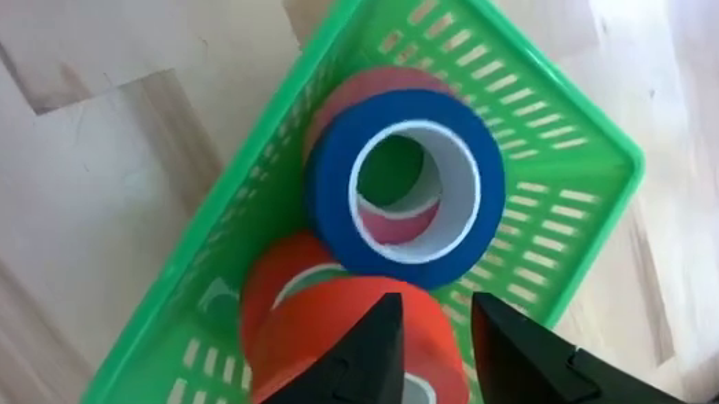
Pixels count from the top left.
I need to move sideways to line up with the green basket located at <173, 367>, and the move is 97 mm left.
The lateral and vertical move bringing the gripper in line with the blue tape roll located at <421, 114> is 6 mm left and 45 mm up.
In the gripper's forward direction, the gap from the tips to the green basket located at <173, 367> measures 43 mm.
In the wrist camera frame, the gripper points at the green basket located at <173, 367> by going down.
Only counting the approach direction, the blue tape roll located at <421, 114> is forward of the fingertip plane by 37 mm.
